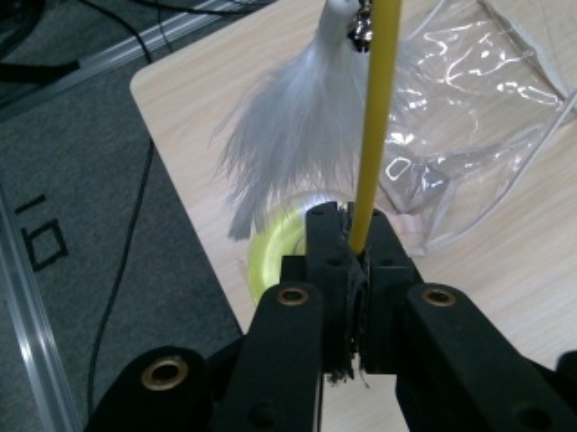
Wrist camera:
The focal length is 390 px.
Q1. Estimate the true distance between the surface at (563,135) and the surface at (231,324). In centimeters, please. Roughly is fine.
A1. approximately 88 centimeters

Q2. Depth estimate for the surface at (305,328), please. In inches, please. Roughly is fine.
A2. approximately 3 inches

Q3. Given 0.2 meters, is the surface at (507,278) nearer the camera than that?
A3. no

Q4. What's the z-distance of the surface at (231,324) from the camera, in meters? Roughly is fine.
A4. approximately 1.07 meters

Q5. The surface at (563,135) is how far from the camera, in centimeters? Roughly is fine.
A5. approximately 43 centimeters

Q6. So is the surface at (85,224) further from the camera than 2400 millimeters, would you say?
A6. no

